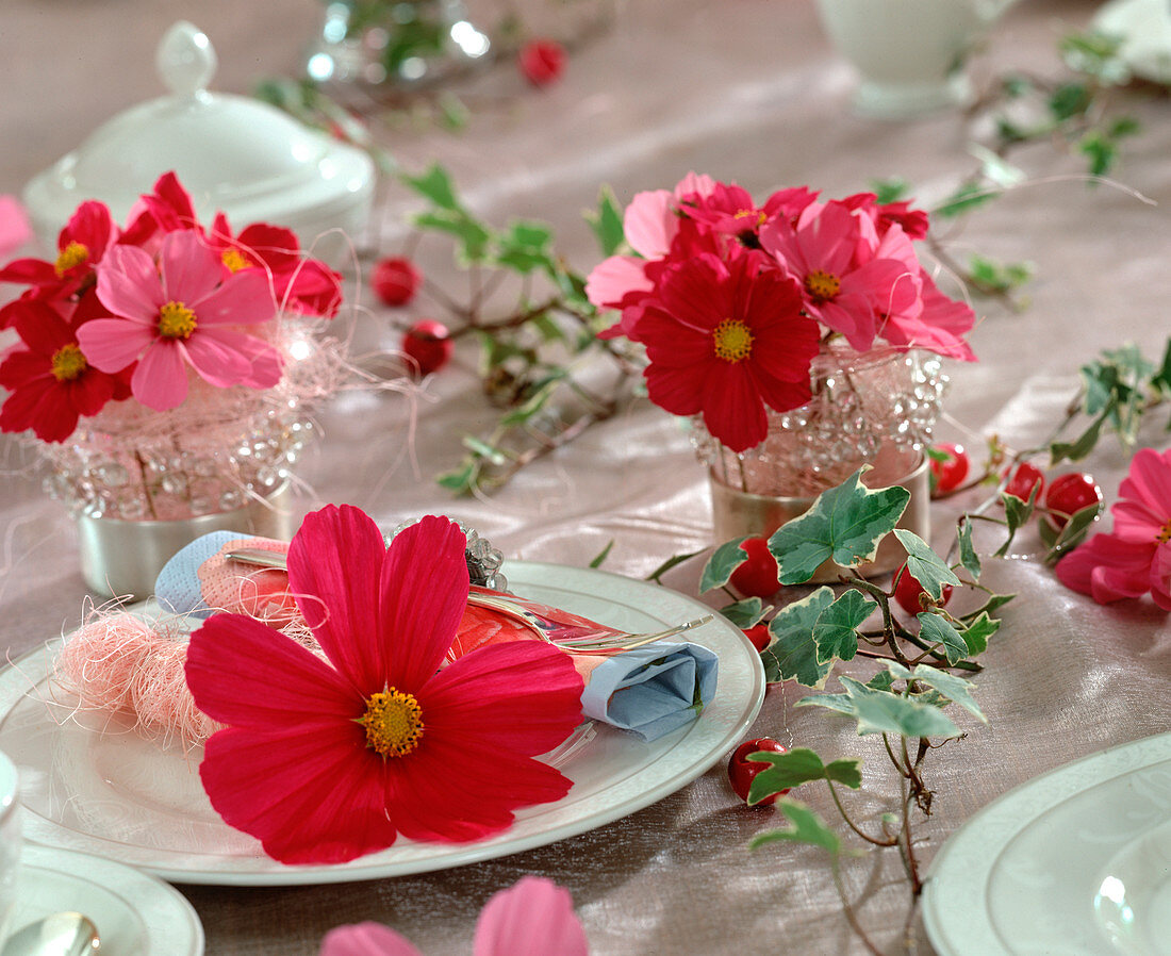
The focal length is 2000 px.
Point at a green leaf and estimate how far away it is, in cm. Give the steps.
Position in the image: (888, 712)
Edge pixels: (803, 697), (958, 730)
Apparent size = sqrt((958 - 803)**2 + (730 - 697)**2) = 158 px
Physical size ~ 3.4 cm
Distance from the camera = focal length * physical size / apparent size = 2000 * 3.4 / 158 = 43.0 cm
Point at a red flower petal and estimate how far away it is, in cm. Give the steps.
Position in the image: (300, 791)
Edge pixels: (203, 760), (394, 826)
Apparent size = sqrt((394 - 203)**2 + (826 - 760)**2) = 202 px
Physical size ~ 4.5 cm
Distance from the camera = focal length * physical size / apparent size = 2000 * 4.5 / 202 = 44.6 cm
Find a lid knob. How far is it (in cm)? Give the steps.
Position in the image: (185, 59)
Edge pixels: (182, 20), (188, 95)
Apparent size = sqrt((188 - 182)**2 + (95 - 20)**2) = 75 px
Physical size ~ 2.8 cm
Distance from the camera = focal length * physical size / apparent size = 2000 * 2.8 / 75 = 74.7 cm
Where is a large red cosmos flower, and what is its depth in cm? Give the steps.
Position in the image: (376, 702)
Edge pixels: (194, 695), (580, 709)
Apparent size = sqrt((580 - 194)**2 + (709 - 695)**2) = 386 px
Physical size ~ 8.9 cm
Distance from the camera = focal length * physical size / apparent size = 2000 * 8.9 / 386 = 46.1 cm
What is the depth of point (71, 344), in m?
0.57
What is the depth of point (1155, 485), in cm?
54.8
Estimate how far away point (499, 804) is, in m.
0.45
